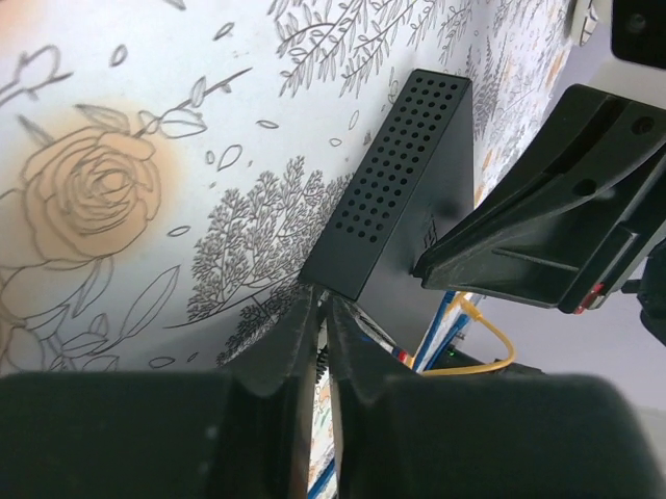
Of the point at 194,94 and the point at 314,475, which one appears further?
the point at 314,475

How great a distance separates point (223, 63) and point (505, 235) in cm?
14.3

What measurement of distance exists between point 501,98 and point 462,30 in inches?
5.70

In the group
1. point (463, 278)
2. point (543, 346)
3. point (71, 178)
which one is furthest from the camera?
point (543, 346)

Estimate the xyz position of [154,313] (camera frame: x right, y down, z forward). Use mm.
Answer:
(-42, 15, 99)

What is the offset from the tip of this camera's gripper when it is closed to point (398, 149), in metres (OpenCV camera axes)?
(0.030, -0.059, 0.011)

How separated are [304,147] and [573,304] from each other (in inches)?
6.44

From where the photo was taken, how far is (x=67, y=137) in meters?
0.068

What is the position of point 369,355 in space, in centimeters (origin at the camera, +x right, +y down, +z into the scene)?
(1.0, 2.2, 8.8)

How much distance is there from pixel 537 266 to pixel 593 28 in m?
0.439

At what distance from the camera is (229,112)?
96 mm

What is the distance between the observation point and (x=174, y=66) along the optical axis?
0.079 m

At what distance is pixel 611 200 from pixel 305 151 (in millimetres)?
149

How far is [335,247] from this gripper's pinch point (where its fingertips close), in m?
0.021

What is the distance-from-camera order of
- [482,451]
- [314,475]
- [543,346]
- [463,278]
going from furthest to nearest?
[543,346] → [314,475] → [463,278] → [482,451]

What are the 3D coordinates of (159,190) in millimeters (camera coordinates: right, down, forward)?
(-35, -13, 87)

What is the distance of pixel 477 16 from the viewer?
209mm

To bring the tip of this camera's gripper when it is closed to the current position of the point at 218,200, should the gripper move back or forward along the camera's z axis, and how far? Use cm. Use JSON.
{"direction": "back", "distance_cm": 4.6}

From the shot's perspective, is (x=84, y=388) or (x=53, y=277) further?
(x=53, y=277)

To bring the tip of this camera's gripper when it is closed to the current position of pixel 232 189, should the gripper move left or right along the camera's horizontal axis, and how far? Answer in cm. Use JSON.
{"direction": "left", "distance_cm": 2.3}

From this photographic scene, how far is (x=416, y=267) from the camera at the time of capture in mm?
190

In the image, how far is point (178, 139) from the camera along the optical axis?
0.087 meters

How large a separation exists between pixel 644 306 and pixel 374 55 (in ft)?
0.839

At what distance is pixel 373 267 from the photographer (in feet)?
0.488

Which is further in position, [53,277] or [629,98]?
[629,98]

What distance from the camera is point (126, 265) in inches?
3.44

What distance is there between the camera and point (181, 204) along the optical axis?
3.70 inches
